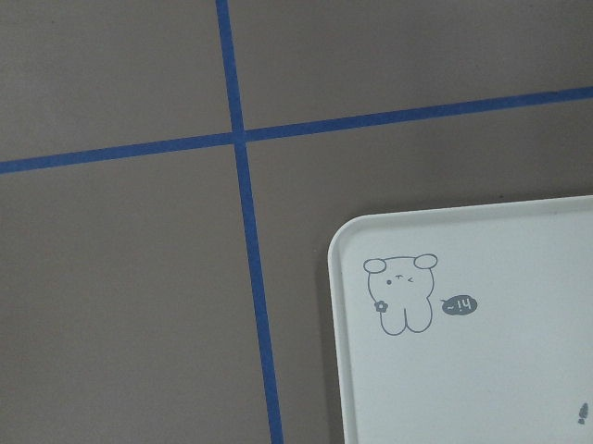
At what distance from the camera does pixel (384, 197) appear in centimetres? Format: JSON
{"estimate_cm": 35.4}
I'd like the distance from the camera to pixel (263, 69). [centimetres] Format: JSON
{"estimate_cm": 35.9}
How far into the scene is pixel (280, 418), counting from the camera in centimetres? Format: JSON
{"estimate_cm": 34.6}
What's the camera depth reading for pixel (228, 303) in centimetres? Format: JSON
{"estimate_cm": 35.1}
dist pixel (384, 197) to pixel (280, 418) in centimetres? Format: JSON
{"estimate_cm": 19.8}
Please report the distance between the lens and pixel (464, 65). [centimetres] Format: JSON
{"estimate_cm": 35.9}
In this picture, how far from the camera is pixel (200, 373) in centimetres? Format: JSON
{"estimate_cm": 34.9}
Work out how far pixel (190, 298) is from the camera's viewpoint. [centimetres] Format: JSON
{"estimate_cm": 35.1}
